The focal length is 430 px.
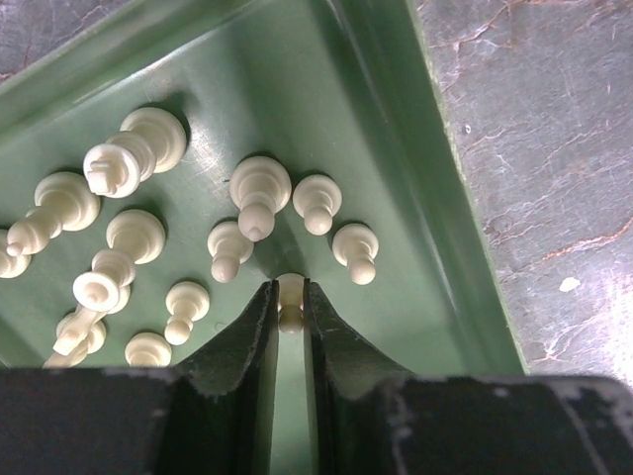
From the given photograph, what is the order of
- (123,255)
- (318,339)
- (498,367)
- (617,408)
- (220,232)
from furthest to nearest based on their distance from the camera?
(498,367) → (220,232) → (123,255) → (318,339) → (617,408)

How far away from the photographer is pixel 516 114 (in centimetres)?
13.7

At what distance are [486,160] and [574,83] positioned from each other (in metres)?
0.033

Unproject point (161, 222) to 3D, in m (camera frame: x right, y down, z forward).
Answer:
(-0.054, -0.005, 0.145)

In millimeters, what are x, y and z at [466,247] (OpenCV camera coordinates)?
(54, 4, 157)

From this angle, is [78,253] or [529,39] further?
[78,253]

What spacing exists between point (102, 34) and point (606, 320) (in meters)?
0.210

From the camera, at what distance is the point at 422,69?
0.126 meters

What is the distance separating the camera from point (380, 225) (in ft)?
0.495

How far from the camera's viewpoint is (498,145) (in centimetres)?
14.2

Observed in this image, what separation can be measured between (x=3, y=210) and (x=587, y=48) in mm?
194

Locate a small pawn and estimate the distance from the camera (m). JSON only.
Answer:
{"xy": [291, 304], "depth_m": 0.142}

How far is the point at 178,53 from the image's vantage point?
12.2 cm

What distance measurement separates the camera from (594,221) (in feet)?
0.514

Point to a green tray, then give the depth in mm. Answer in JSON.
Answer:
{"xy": [454, 248], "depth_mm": 157}

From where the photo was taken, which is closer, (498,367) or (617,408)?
(617,408)

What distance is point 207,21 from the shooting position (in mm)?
119

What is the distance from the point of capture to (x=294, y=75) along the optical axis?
0.415ft

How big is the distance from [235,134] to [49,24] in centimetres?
6.0
